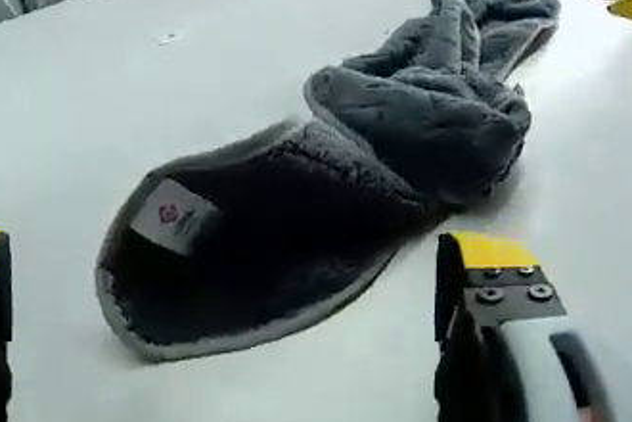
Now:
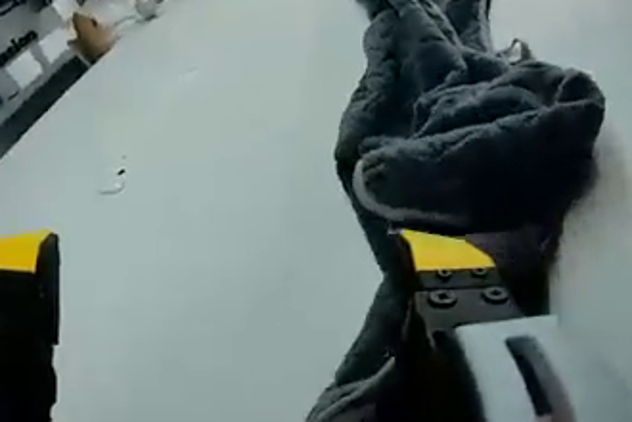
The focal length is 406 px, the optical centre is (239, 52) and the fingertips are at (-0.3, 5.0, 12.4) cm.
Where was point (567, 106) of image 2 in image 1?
[491, 111]
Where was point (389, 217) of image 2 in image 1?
[315, 111]
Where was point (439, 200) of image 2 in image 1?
[352, 115]
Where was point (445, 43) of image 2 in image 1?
[455, 49]
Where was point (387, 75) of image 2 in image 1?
[399, 48]
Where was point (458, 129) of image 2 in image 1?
[401, 83]
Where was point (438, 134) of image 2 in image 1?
[386, 79]
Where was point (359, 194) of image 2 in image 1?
[307, 87]
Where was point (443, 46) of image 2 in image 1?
[451, 50]
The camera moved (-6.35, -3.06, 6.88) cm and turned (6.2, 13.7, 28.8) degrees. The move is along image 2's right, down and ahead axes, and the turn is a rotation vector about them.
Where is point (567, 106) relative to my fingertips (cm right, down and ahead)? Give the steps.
Same point in image 1: (491, 111)
Lens distortion: too large to triangulate
Depth by eye: about 14.3 cm
Right of the camera: about 15.5 cm
Down from the camera: about 2.5 cm
Offset = (right, down, depth) - fingertips = (15.5, 2.5, 14.3) - (-0.3, 5.0, 12.4) = (15.8, -2.5, 1.9) cm
If I closed now, would that point be between the fingertips? no
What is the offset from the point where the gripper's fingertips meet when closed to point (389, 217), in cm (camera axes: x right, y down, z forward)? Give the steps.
Same point in image 1: (315, 111)
Lens distortion: too large to triangulate
Depth by eye: about 17.0 cm
Right of the camera: about 7.1 cm
Down from the camera: about 7.7 cm
Offset = (right, down, depth) - fingertips = (7.1, 7.7, 17.0) - (-0.3, 5.0, 12.4) = (7.4, 2.7, 4.6) cm
If I closed now, would that point be between the fingertips? no
